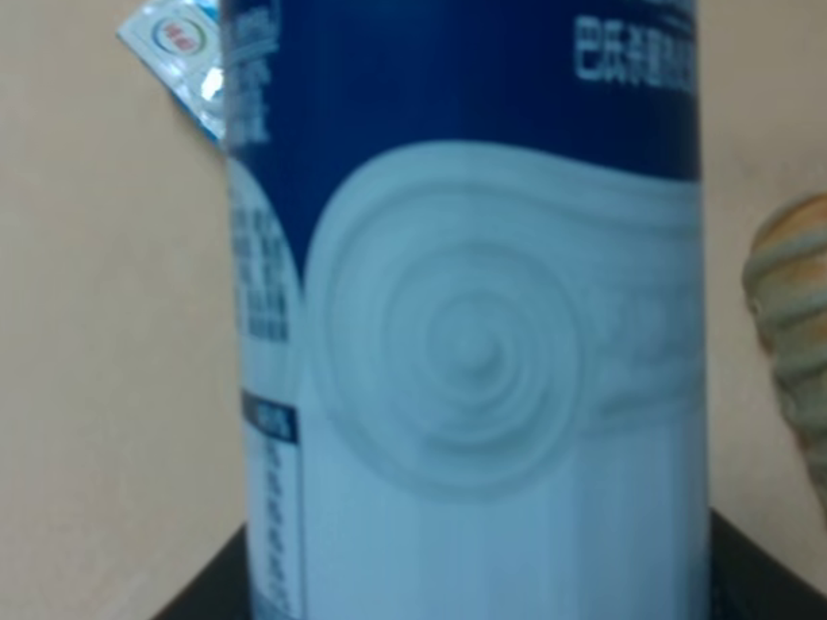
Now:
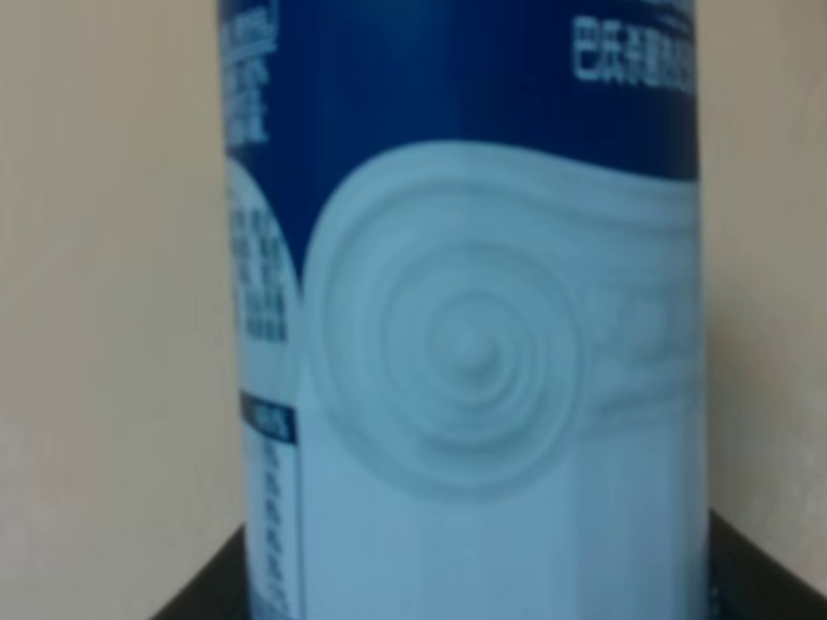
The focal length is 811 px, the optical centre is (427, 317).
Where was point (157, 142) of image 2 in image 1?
[220, 516]
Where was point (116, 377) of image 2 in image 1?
out of view
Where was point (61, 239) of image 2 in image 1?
[136, 604]
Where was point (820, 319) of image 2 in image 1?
out of view
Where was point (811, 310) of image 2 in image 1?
out of view
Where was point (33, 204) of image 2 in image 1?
[113, 571]
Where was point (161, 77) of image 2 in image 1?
[226, 458]
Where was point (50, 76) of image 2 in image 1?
[133, 456]
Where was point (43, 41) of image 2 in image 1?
[128, 425]
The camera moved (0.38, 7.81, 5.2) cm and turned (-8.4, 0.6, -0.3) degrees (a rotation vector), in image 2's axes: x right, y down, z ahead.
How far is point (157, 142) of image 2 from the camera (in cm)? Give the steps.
Match in image 1: (220, 516)
Lens distortion: small
Corrected for the turn = (220, 516) rotated by (8.4, -0.6, 0.3) degrees = (215, 393)
Parallax in y = 393 - 142 = 251 px
Pixels from centre = 393 - 317 = 76 px
Depth = (focal length × move down - pixels from centre × move ahead) / parallax = (811 × 7.81 - 76 × 5.2) / 251 = (6333.91 - 395.2) / 251 = 5938.71 / 251 = 23.7 cm
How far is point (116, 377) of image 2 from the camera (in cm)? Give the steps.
Match in image 1: out of view, so can't triangulate
Depth ≈ 23.2 cm
